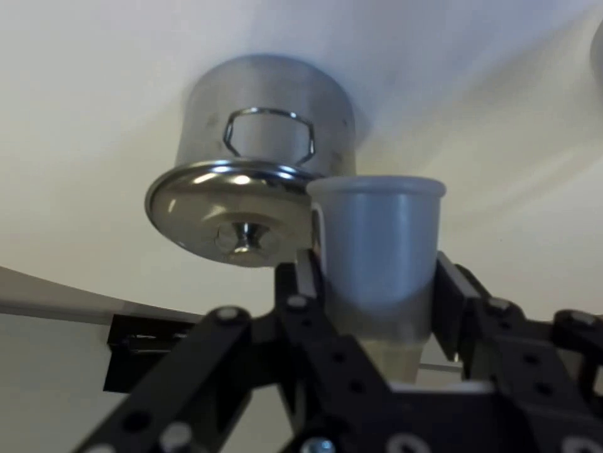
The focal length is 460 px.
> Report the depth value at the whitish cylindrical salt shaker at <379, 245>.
5.7 inches
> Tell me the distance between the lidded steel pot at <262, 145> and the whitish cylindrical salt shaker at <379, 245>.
2.6 inches
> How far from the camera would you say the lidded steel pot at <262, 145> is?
7.1 inches
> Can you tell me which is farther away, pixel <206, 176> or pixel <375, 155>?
pixel <375, 155>
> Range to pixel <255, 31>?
7.9 inches
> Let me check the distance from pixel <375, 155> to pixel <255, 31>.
4.2 inches
